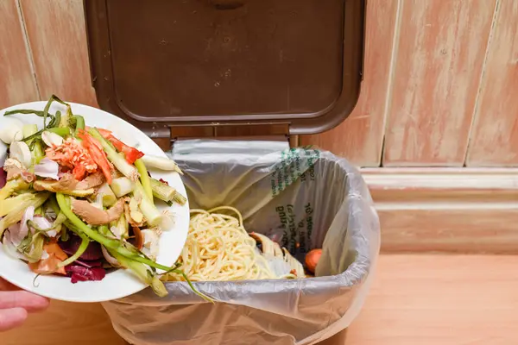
the cooked spaghetti seen at (220,249) grasp width (centimetres):
9.7
the red pepper slice seen at (97,153) or the cooked spaghetti seen at (220,249) in front:
red pepper slice
max dimension of the bin hinge seen at (225,134) (centimetres):
14.3
measured depth of the bin hinge seen at (225,134) (centimetres):
84.1
